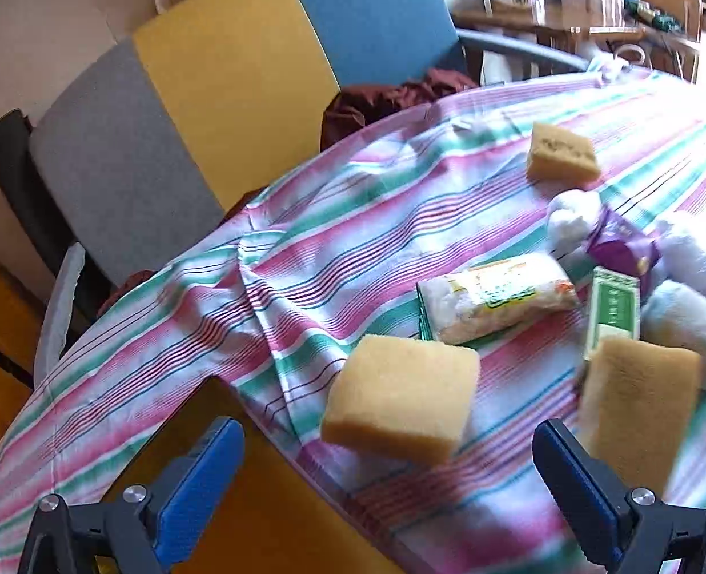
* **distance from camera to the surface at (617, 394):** 10 cm
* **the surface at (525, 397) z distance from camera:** 18 cm
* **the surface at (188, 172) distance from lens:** 74 cm
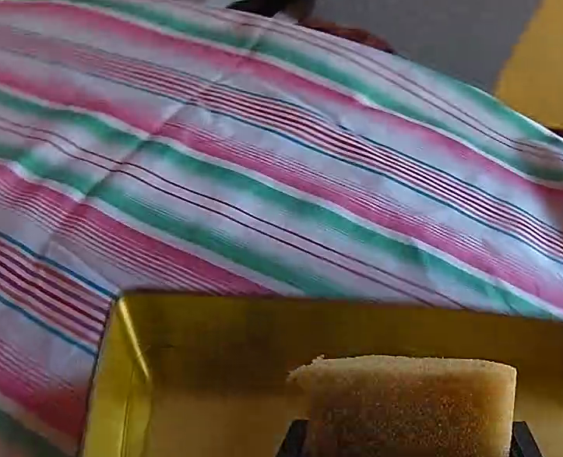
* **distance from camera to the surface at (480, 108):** 36 cm
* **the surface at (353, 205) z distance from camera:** 29 cm
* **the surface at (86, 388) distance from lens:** 20 cm
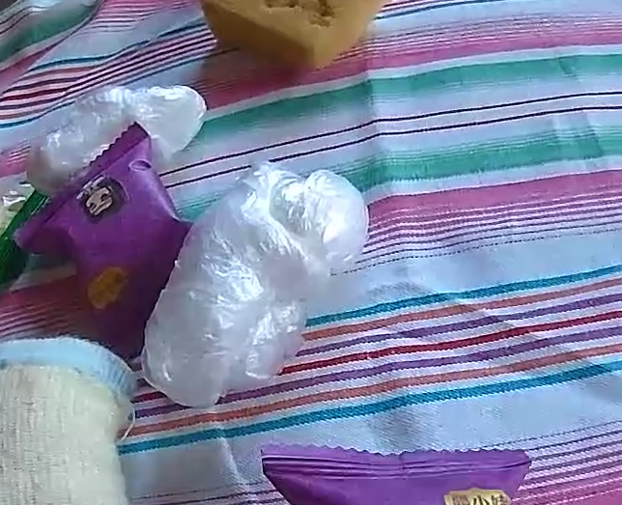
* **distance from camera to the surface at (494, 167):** 19 cm
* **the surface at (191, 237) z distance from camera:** 16 cm
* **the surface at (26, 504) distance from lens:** 12 cm
